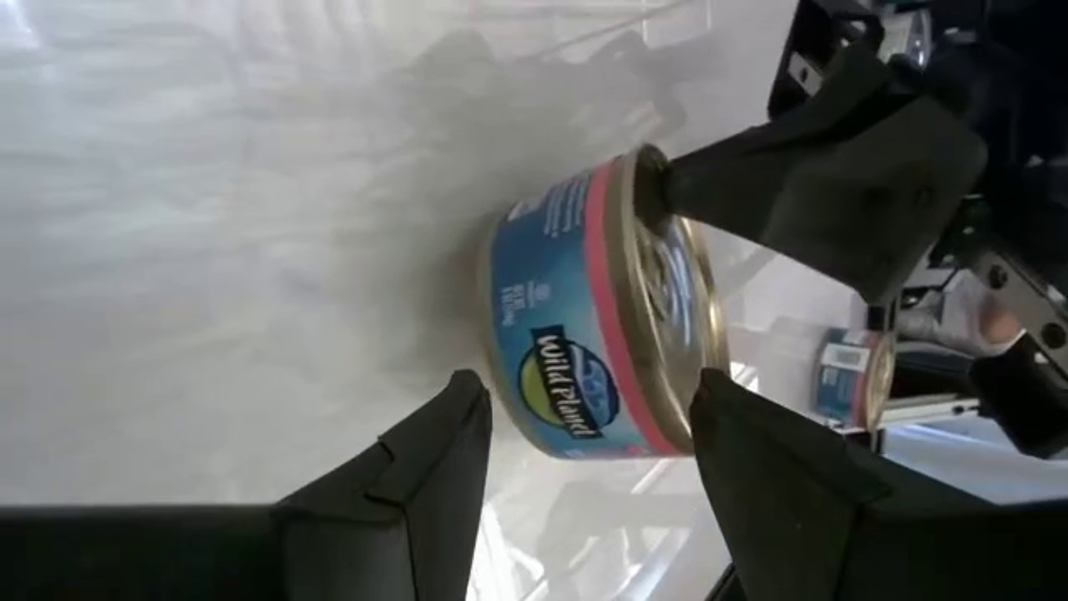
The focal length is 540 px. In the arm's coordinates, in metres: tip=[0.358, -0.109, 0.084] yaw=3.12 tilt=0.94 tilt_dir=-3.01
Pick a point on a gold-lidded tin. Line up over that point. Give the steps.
Gold-lidded tin: at (606, 336)
Going straight down, the gripper lands at: (391, 347)
Gap right in the picture ≈ 0.014 m
Gap up in the picture ≈ 0.010 m
Picture right, in the arm's axes = (cos(yaw), sin(yaw)) = (cos(3.12), sin(3.12)) = (-1.000, 0.022)
Picture up, in the arm's axes = (-sin(yaw), cos(yaw)) = (-0.022, -1.000)
Move = gap right × picture right + gap up × picture up = 0.014 × (-1.000, 0.022) + 0.010 × (-0.022, -1.000) = (-0.014, -0.010) m
New position = tip + move = (0.358, -0.109) + (-0.014, -0.010) = (0.344, -0.119) m
Length of the move = √((-0.014)² + (-0.010)²) = 0.017 m
Lined up already (within 0.02 m)? 0.017 < 0.02, so yes
